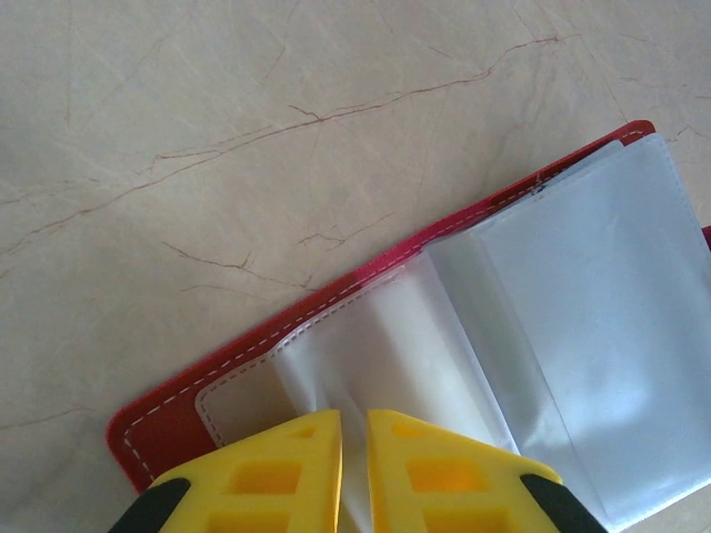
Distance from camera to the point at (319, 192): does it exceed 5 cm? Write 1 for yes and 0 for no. 1
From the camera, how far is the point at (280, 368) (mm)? 95 mm
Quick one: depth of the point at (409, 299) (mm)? 106 mm
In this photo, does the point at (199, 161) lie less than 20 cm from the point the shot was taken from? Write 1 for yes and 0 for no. 1
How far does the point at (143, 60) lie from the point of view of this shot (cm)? 8.6 cm
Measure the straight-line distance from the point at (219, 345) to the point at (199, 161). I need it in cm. 3.8 cm
